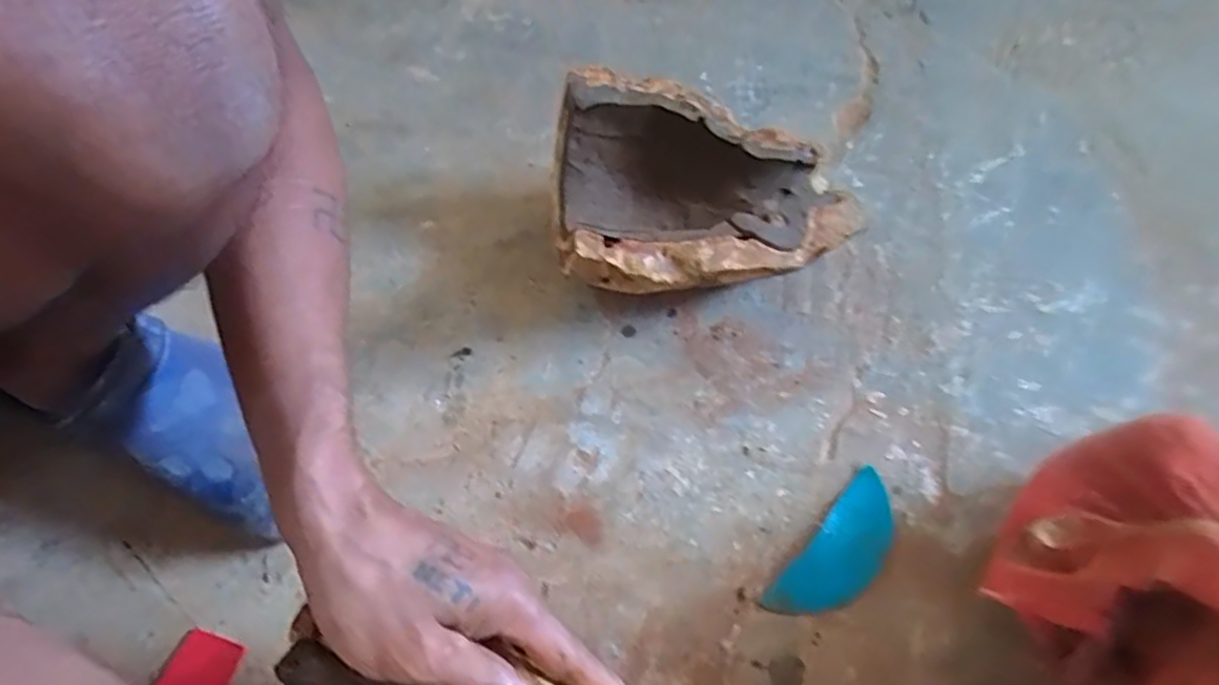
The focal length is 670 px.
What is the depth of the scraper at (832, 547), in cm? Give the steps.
Edge pixels: (877, 471), (769, 611)
Physical size: about 11.4 cm
Size in pixels = sqrt((877 - 769)^2 + (611 - 471)^2) = 177 px
Distance from the camera = focal length * physical size / size in pixels = 670 * 11.4 / 177 = 43.2 cm
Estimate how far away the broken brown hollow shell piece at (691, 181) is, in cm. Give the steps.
Edge pixels: (554, 206), (859, 206)
Physical size: about 24.6 cm
Size in pixels = 859 - 554 = 305 px
Distance from the camera = focal length * physical size / size in pixels = 670 * 24.6 / 305 = 54.0 cm
